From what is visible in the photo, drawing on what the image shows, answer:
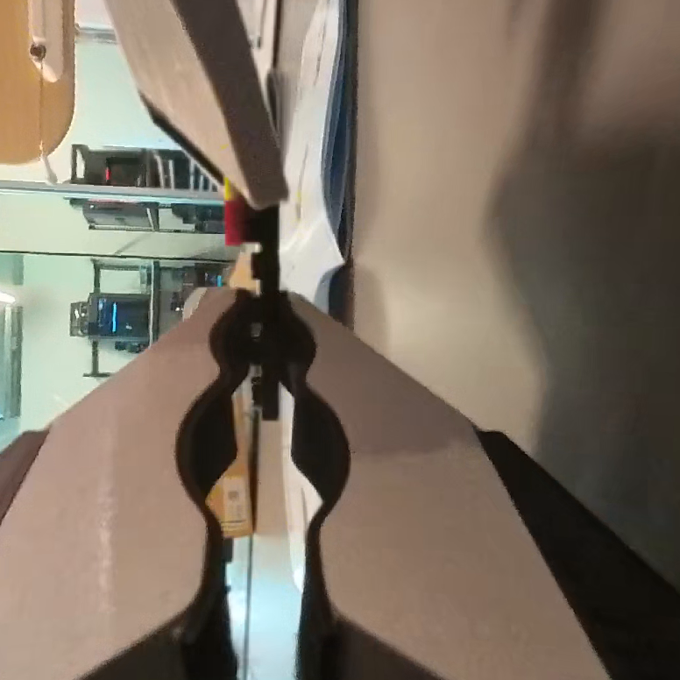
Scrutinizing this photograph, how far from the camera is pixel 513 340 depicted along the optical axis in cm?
12.8

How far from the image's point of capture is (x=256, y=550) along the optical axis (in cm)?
49.5

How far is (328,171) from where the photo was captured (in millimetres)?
256

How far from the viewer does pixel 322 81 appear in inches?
11.22

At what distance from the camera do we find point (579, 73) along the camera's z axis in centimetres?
11.3

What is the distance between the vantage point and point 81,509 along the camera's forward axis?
0.261ft

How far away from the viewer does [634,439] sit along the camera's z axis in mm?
95

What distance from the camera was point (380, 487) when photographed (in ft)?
0.286

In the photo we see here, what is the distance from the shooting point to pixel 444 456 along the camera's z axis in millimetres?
93
